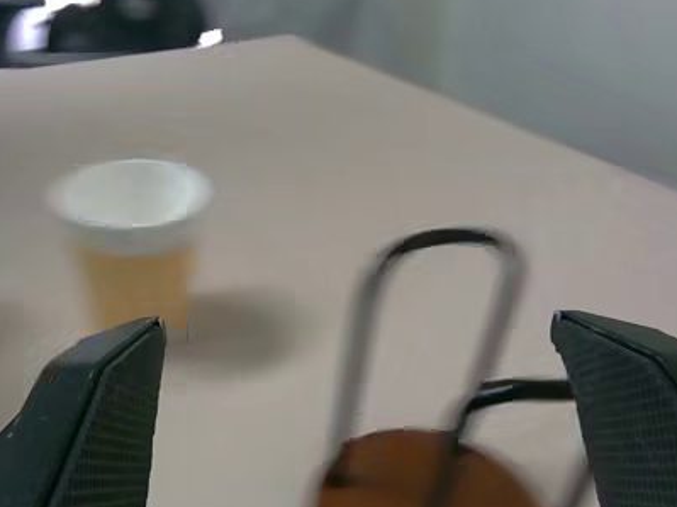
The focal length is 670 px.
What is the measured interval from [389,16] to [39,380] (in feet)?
2.90

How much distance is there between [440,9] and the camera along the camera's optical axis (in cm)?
84.9

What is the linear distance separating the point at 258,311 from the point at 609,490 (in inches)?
10.62

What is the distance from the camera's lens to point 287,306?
0.35m

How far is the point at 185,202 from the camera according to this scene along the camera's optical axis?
310 millimetres

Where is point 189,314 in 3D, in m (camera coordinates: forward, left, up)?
(0.343, 0.077, -0.032)

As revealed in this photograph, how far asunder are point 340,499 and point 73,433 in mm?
200

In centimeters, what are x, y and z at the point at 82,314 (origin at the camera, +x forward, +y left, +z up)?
(33.6, 13.1, -3.1)

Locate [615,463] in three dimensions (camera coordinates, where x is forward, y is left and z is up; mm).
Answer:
(89, -35, -27)

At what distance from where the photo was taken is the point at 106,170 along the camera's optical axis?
1.026 ft

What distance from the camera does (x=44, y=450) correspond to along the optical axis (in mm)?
65

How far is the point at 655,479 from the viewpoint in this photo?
0.260 feet

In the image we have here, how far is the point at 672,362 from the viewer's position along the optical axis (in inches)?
3.23

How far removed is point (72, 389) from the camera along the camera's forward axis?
0.07 m

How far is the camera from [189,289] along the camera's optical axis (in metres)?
0.36
